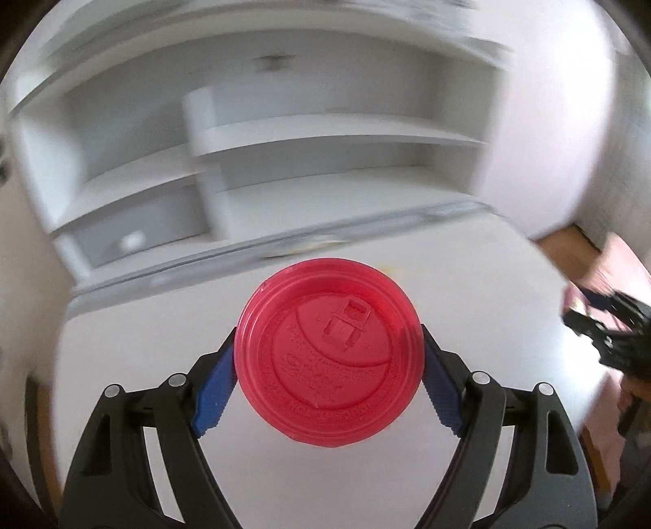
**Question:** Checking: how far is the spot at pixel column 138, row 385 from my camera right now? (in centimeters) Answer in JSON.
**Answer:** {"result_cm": 17.2}

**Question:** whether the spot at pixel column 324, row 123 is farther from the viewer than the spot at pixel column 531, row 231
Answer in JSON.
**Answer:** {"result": false}

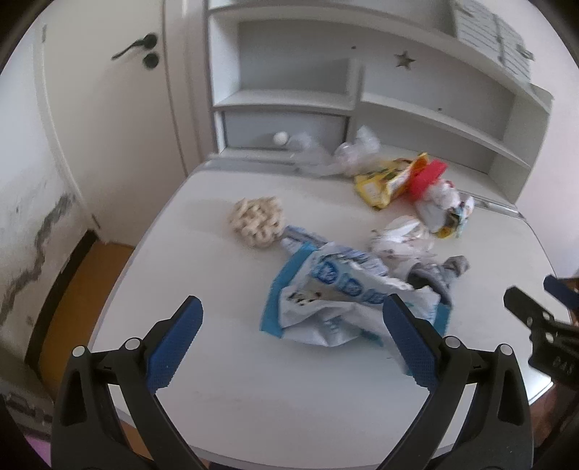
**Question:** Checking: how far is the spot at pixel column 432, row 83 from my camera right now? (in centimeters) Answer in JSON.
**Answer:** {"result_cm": 34.4}

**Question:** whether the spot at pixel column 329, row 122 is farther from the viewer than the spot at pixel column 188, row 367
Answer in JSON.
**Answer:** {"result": true}

